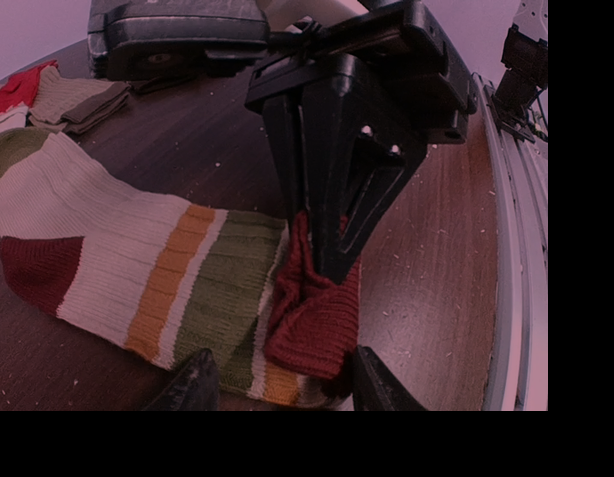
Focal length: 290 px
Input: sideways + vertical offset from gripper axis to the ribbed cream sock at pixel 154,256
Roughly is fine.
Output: You'd go 6 cm to the left and 2 cm up.
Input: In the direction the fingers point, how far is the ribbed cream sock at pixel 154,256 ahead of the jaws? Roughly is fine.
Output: It's 4 cm.
